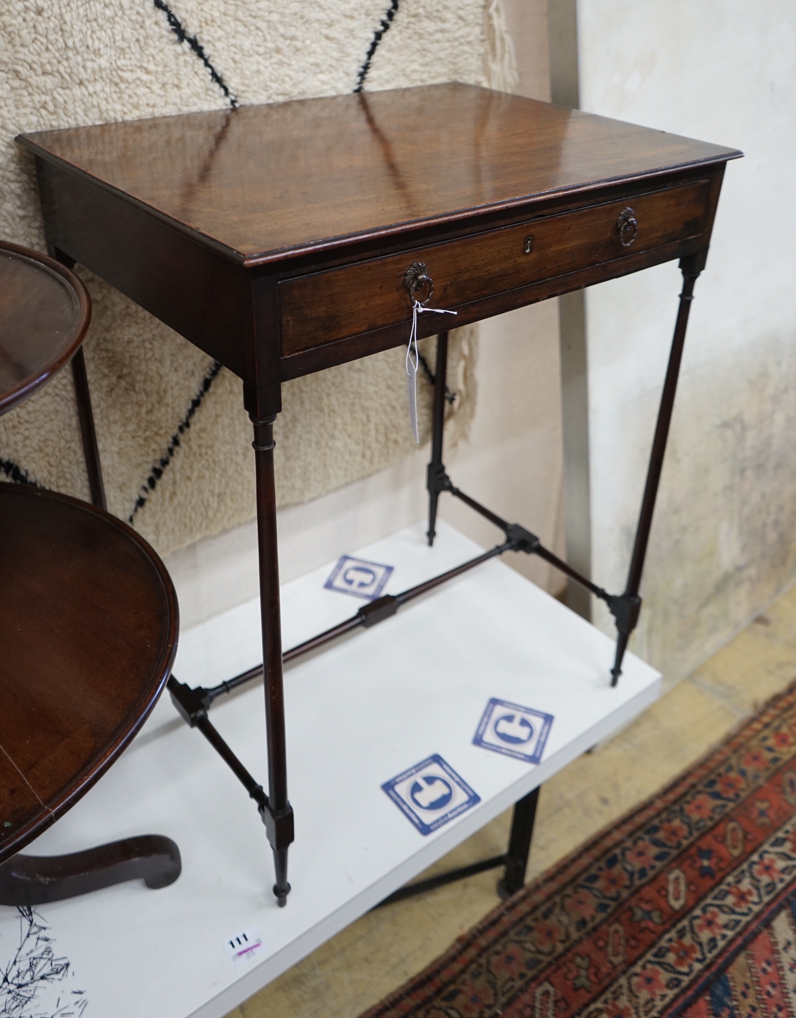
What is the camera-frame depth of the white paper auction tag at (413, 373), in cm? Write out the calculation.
Edge pixels: (456, 311), (417, 442)
Physical size across the line of sight ≈ 12.7 cm
Size in the image = √((456 − 417)² + (442 − 311)²) = 137 px
Focal length ≈ 850 px
Distance from the camera = focal length × physical size ÷ size in the image = 850 × 12.7 ÷ 137 = 78.8 cm
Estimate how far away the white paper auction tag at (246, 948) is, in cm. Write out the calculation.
Edge pixels: (228, 956), (260, 937)
Physical size across the line of sight ≈ 4.1 cm
Size in the image = √((260 − 228)² + (956 − 937)²) = 37 px
Distance from the camera = focal length × physical size ÷ size in the image = 850 × 4.1 ÷ 37 = 94.2 cm
